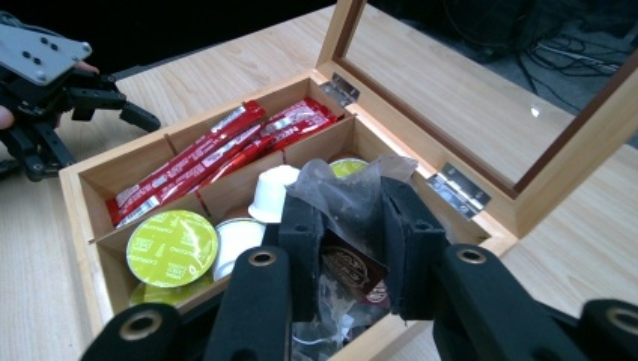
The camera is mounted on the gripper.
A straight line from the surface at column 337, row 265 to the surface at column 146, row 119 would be 34 cm long.
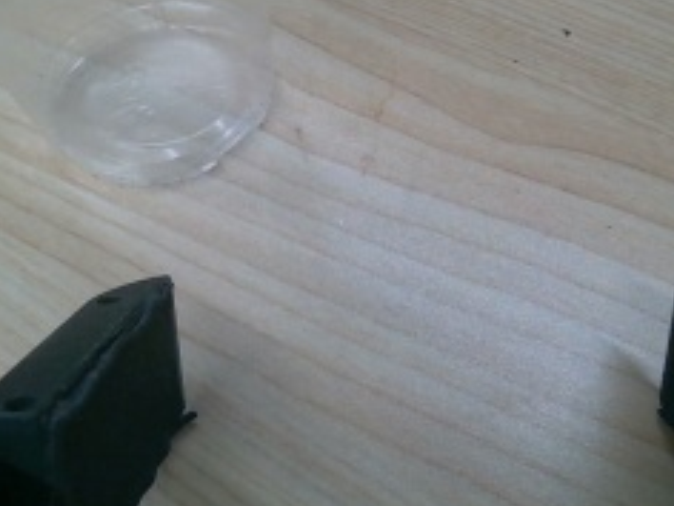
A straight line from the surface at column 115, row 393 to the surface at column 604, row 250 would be 9 cm long.
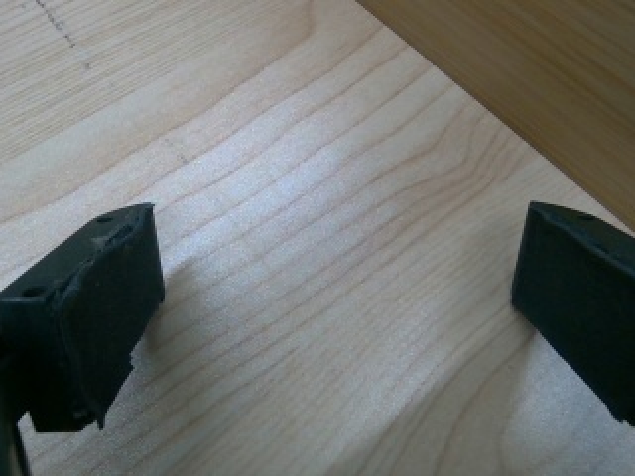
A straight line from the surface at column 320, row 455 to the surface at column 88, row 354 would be 5 cm long.
